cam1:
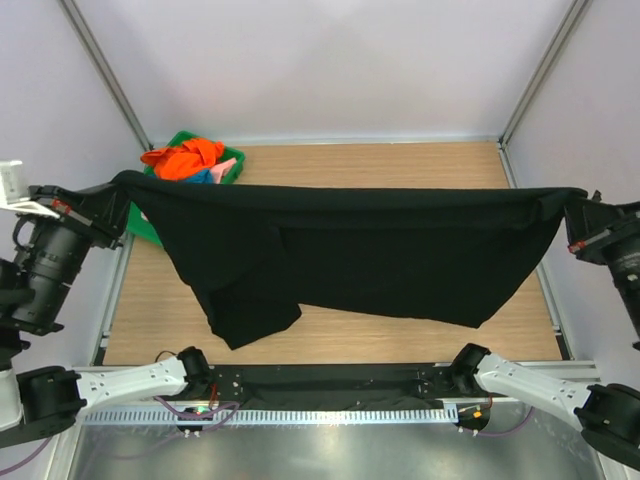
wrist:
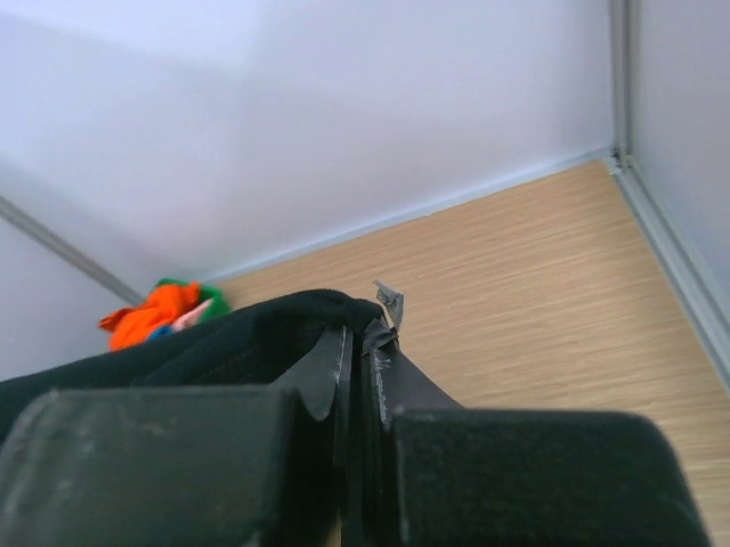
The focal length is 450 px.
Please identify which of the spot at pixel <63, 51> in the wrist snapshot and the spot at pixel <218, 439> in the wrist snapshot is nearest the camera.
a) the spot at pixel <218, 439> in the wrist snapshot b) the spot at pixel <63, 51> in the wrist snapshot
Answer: a) the spot at pixel <218, 439> in the wrist snapshot
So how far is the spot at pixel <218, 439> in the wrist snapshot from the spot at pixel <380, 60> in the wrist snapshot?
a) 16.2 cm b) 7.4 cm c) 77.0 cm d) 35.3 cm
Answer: c) 77.0 cm
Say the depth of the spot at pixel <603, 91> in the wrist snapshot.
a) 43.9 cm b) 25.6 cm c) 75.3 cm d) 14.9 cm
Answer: c) 75.3 cm
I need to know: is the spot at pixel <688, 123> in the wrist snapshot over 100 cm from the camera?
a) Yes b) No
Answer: b) No
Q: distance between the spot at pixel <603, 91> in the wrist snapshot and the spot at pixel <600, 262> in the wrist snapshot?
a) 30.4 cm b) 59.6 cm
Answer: a) 30.4 cm
